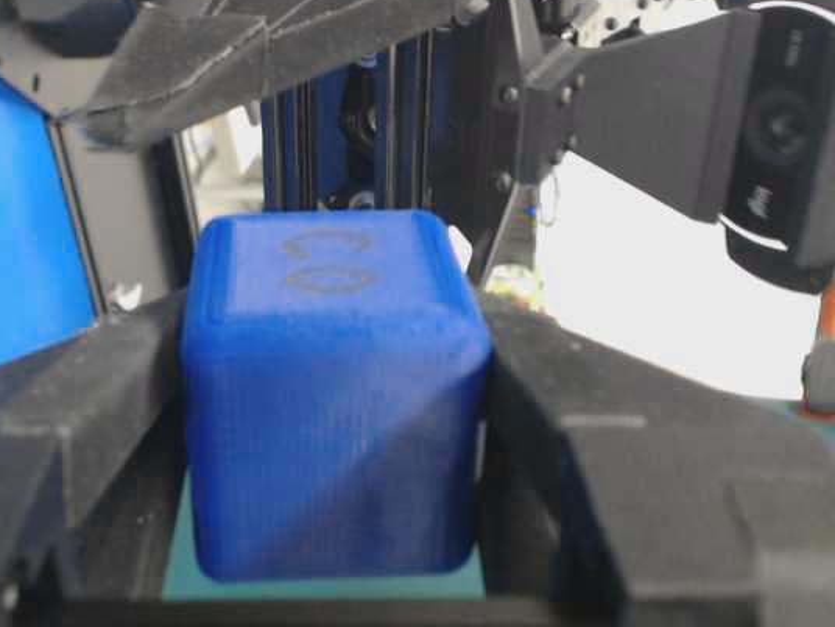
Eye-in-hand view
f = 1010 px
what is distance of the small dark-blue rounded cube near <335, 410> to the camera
It's about 11.4 cm away.
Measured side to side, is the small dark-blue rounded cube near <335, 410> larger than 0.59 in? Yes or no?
Yes.
